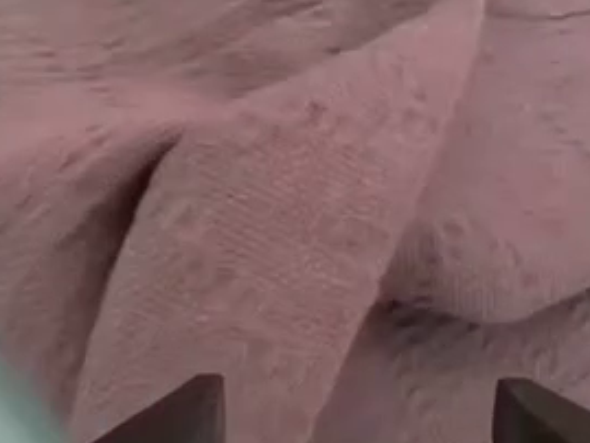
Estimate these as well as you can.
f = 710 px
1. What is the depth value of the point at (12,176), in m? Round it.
It's about 0.18 m away.
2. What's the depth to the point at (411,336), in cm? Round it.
Looks like 20 cm.
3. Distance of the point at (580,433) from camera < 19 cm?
yes
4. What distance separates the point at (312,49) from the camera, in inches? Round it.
The depth is 9 in.
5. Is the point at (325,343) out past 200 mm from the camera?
no
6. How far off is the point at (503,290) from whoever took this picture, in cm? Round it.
About 19 cm.
